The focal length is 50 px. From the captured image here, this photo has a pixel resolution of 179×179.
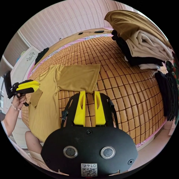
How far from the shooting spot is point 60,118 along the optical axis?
0.671 ft

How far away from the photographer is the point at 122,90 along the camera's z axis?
18.2cm

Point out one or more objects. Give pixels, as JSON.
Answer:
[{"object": "black garment", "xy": [42, 54]}]

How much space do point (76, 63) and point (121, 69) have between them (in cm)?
26.6

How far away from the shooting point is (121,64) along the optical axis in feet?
0.726

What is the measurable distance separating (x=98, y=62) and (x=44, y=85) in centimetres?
43.6

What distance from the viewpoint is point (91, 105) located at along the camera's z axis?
19.7 cm

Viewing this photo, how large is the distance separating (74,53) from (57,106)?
41.8cm

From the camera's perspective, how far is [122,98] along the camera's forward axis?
0.172 m

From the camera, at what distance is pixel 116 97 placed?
0.179 meters

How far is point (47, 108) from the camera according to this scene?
24.5cm

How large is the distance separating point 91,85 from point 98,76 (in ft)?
0.174

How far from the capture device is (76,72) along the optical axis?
0.898 feet

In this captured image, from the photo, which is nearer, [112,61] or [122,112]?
[122,112]

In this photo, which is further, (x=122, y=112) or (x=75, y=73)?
(x=75, y=73)

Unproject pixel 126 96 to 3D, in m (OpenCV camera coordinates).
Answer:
(0.142, 0.020, 0.171)

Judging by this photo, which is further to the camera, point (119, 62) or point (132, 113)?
point (119, 62)

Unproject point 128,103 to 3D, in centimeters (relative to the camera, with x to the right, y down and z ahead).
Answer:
(14.5, 4.5, 16.0)
